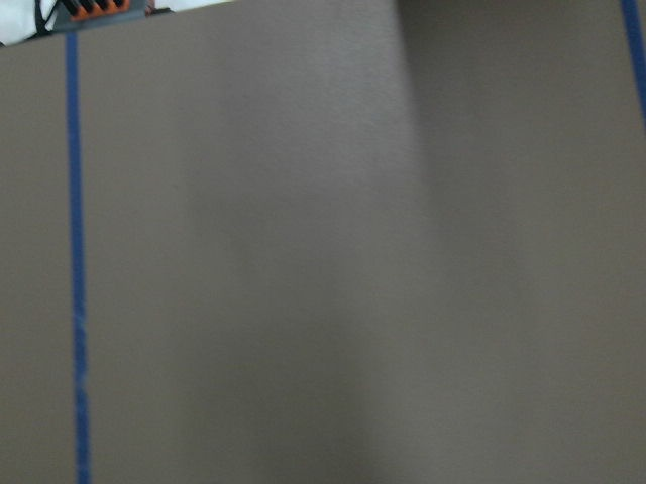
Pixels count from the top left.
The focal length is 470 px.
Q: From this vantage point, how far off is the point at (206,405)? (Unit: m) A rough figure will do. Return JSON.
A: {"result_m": 0.31}
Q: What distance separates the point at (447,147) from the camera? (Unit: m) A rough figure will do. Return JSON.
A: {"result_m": 0.32}
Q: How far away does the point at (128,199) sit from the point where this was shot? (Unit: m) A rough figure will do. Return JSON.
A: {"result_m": 0.33}
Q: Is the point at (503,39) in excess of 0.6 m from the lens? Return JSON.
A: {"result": false}
